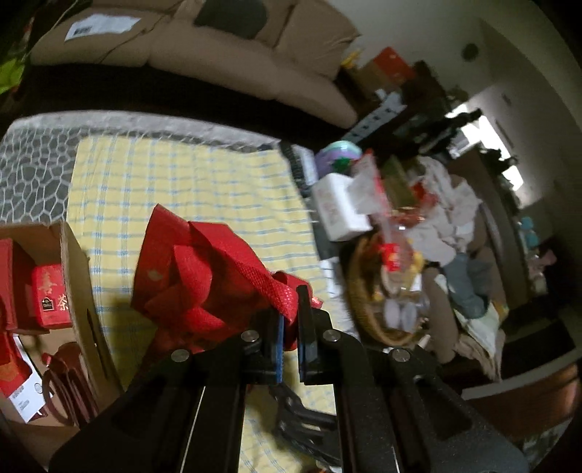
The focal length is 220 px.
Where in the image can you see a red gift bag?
[189,269]

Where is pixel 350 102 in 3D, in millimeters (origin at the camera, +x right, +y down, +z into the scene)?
(423, -913, 1330)

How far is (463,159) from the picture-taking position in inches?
58.50

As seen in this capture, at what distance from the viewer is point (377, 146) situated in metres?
2.25

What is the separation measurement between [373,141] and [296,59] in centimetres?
133.9

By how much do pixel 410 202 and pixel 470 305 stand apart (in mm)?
1010

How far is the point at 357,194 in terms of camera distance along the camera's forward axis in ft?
1.81

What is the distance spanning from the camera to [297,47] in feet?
3.50

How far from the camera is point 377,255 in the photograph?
56.5 cm

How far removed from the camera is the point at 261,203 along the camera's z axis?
19.41 inches

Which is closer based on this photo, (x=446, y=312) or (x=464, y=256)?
(x=446, y=312)

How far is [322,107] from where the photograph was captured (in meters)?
1.11

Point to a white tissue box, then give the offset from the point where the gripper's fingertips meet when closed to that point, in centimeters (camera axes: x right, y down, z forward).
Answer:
[338,211], offset (12.1, -9.2, 41.7)

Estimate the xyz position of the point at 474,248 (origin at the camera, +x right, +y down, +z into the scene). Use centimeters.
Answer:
(135.6, 10.3, 123.3)

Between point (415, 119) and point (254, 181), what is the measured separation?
8.014ft

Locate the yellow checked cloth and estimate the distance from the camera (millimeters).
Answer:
[181, 181], 393 millimeters

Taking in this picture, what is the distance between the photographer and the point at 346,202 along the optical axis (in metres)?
0.55

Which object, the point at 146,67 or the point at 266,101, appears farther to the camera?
the point at 266,101

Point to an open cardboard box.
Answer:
[78,284]

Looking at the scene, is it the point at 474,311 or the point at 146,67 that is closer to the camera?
the point at 146,67

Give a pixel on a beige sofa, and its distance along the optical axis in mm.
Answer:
[254, 65], 818 mm

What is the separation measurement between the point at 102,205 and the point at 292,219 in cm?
41.1
